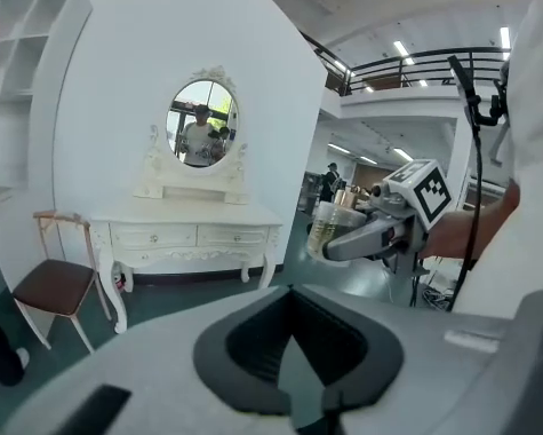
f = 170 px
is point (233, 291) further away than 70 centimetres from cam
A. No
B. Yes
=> B
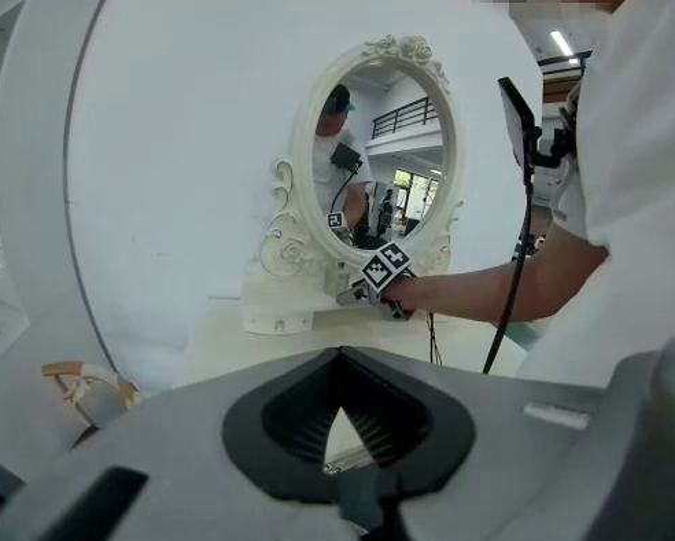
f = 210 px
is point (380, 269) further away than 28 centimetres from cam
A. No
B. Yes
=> B
